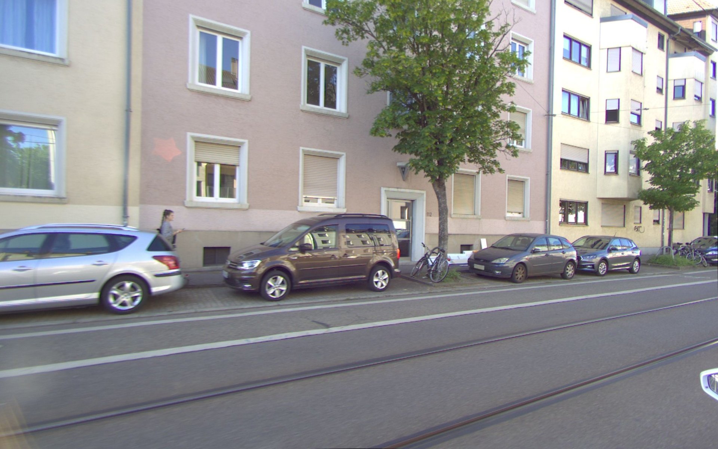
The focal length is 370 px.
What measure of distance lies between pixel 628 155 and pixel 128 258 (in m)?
24.1

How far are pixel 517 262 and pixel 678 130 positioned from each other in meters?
14.3

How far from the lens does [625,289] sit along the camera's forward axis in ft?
31.4

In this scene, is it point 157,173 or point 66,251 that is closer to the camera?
point 66,251

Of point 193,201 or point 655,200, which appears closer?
point 193,201

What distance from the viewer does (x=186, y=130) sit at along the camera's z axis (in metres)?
10.2

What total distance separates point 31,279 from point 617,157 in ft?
79.7

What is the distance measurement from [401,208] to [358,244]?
7.26 meters

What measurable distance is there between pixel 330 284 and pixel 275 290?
79.8 inches

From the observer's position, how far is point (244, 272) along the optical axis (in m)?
7.47

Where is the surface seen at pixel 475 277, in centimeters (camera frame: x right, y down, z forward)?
(342, 146, 1113)

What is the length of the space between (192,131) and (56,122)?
117 inches

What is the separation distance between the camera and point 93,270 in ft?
20.0

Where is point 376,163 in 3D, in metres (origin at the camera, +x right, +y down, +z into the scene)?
(0.54, -2.21, 13.37)

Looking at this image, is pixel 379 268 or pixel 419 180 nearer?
pixel 379 268

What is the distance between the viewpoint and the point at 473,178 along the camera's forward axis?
15956 millimetres

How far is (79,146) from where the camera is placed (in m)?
9.03

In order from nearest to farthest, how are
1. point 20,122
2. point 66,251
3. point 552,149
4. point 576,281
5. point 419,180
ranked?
point 66,251 < point 20,122 < point 576,281 < point 419,180 < point 552,149

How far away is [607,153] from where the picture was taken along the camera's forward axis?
20.3 m

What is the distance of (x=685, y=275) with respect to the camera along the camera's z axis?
516 inches

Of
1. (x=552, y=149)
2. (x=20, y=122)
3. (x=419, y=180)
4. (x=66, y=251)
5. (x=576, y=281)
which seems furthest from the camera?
(x=552, y=149)

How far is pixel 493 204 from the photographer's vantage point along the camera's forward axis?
1644 centimetres

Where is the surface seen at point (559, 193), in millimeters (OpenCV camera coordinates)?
(10179, -1655, 18933)
